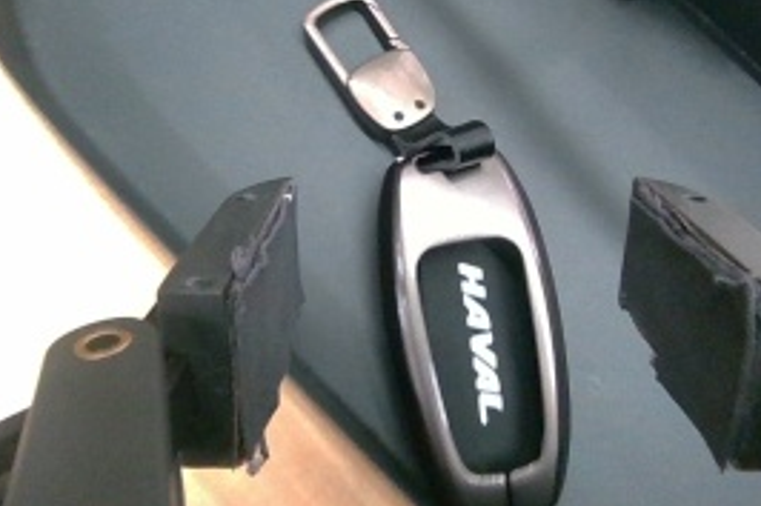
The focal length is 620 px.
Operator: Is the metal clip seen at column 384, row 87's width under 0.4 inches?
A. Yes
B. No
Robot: B
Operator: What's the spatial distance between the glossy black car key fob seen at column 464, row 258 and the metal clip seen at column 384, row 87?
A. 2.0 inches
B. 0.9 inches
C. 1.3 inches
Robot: A
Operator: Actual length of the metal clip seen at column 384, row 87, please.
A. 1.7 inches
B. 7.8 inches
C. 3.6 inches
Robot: A
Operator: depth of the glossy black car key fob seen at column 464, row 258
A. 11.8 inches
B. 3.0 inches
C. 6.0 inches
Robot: C
